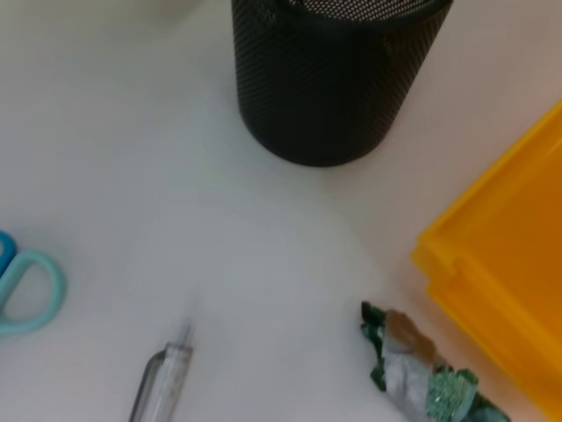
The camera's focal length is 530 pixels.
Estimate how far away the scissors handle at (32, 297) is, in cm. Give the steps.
Actual size ≈ 3.2 cm
Endpoints: (32, 251), (32, 330)
Size in the image = 330 - 251 = 79 px
Depth = focal length × actual size / size in the image = 530 × 3.2 / 79 = 21.5 cm
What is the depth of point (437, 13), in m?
0.16
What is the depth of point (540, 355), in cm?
18.5
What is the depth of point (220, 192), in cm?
24.5
